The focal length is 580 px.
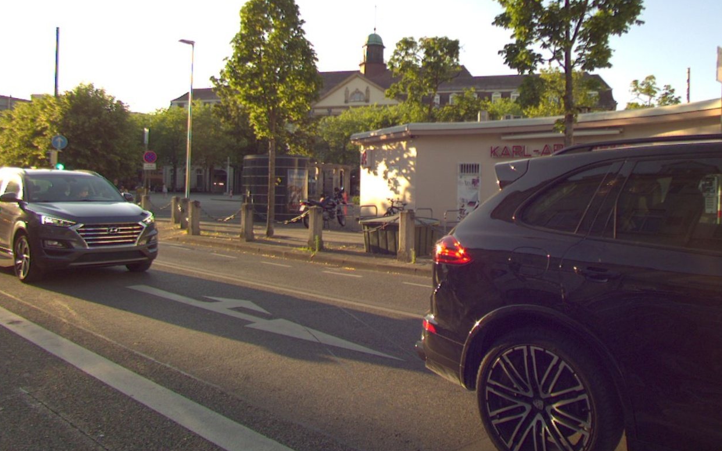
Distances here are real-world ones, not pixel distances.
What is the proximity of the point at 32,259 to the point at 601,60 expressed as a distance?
9699mm

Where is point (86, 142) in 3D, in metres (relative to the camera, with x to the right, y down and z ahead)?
(-15.76, -4.67, 33.83)

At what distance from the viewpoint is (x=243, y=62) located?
1544 centimetres

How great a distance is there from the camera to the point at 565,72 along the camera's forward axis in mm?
10379

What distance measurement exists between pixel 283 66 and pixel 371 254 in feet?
19.0

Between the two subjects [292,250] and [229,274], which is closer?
[229,274]

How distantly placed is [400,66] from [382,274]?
21.5 m

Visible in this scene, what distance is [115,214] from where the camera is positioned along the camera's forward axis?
29.5ft

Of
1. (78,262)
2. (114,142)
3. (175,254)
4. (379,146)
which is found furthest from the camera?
(114,142)

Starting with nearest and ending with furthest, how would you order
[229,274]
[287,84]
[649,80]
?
[229,274]
[287,84]
[649,80]

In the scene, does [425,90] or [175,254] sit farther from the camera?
[425,90]

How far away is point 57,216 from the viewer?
8.49 metres

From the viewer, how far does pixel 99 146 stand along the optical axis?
111ft

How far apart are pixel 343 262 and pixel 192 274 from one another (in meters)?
3.44

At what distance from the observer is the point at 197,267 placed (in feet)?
37.8

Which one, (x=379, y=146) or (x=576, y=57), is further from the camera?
(x=379, y=146)

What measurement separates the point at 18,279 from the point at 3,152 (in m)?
39.0

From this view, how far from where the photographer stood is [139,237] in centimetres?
921

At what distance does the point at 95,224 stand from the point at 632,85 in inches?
1623

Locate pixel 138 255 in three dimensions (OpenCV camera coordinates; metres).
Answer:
(-3.39, 0.43, 9.08)

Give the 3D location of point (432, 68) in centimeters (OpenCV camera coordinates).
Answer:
(383, -813, 3036)

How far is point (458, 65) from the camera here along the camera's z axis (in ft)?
108

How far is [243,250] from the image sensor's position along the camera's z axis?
1513cm
